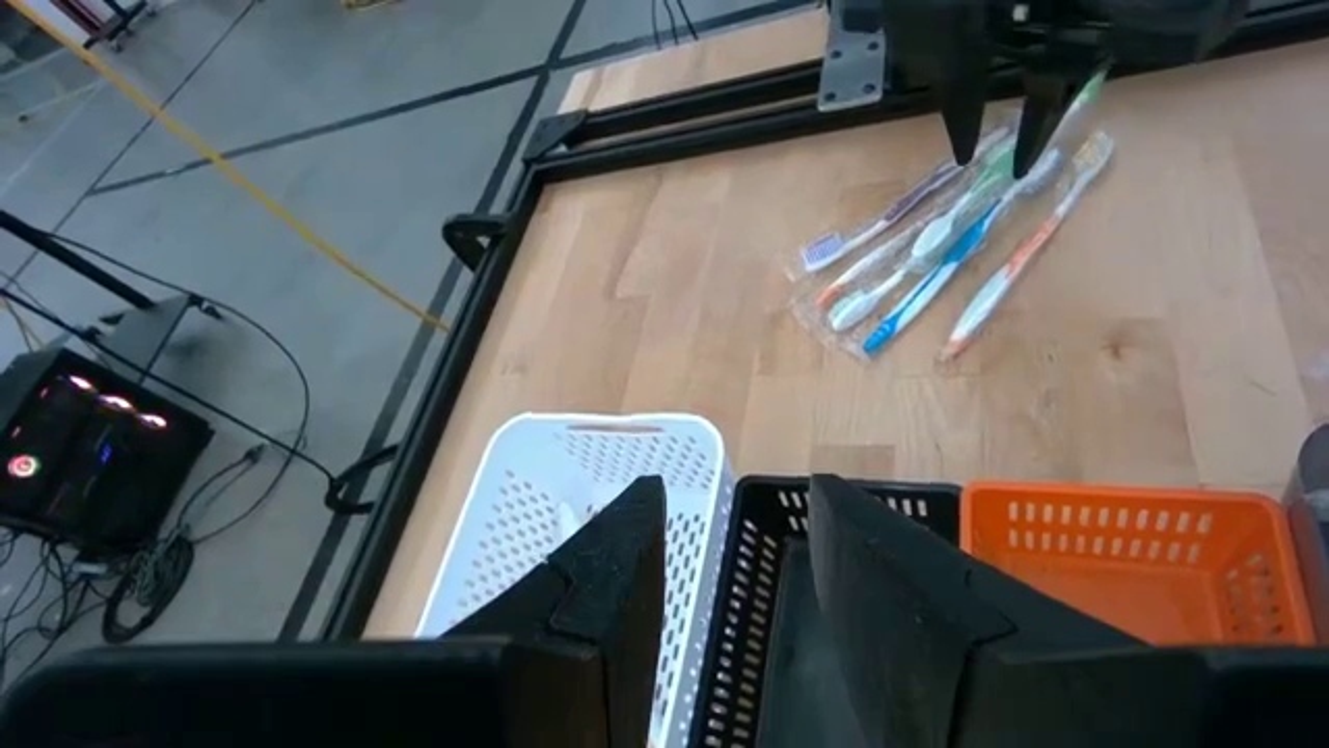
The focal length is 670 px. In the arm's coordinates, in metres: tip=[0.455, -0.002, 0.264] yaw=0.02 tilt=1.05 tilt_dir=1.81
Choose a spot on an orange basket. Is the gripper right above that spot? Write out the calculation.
Orange basket: pixel (1165, 559)
Spot straight below the gripper: below the image
Error right in the image ≈ 0.130 m
Error up in the image ≈ 0.066 m
Image right, in the arm's axes = (cos(yaw), sin(yaw)) = (cos(0.02), sin(0.02)) = (1.000, 0.020)
Image up, in the arm's axes = (-sin(yaw), cos(yaw)) = (-0.020, 1.000)
Move = error right × image right + error up × image up = 0.130 × (1.000, 0.020) + 0.066 × (-0.020, 1.000) = (0.129, 0.069) m
Target = tip + move = (0.455, -0.002) + (0.129, 0.069) = (0.584, 0.067) m
Length of the move = √(0.129² + 0.069²) = 0.146 m
Lined up (within 0.02 m)? 0.146 ≥ 0.02, so no
